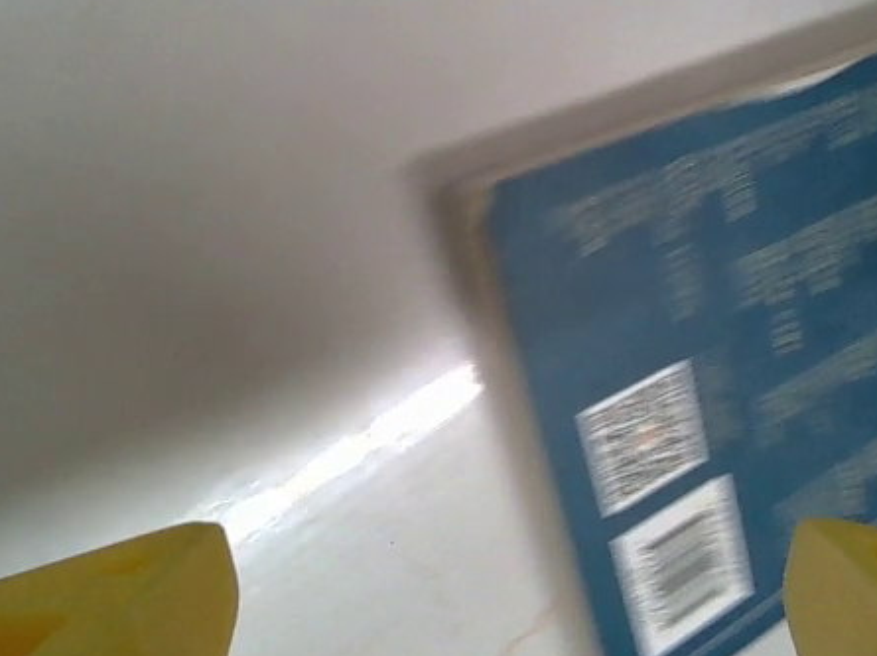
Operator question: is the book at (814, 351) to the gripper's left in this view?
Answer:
No
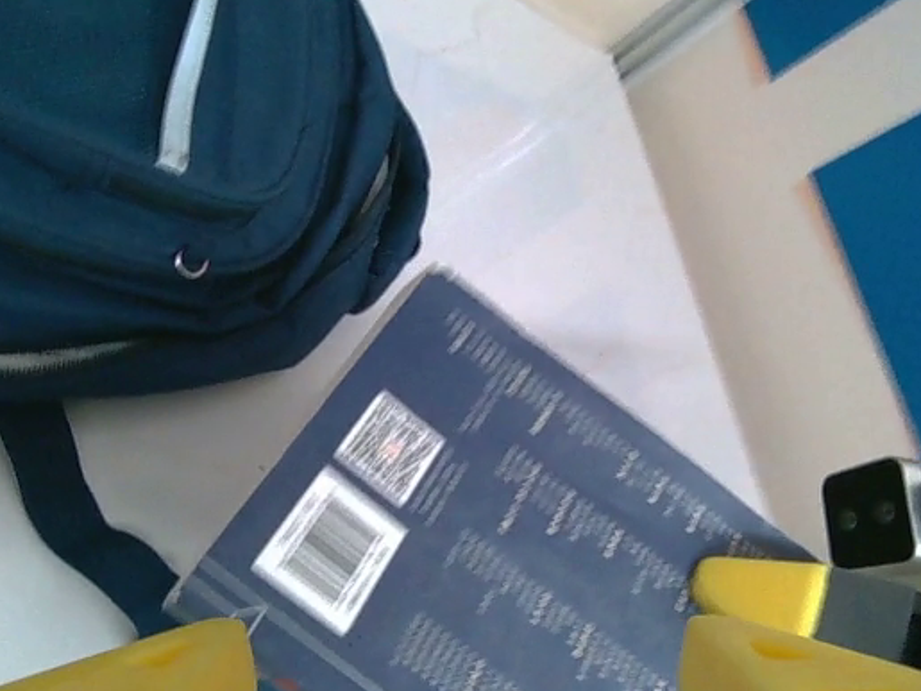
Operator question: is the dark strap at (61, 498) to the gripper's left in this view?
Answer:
Yes
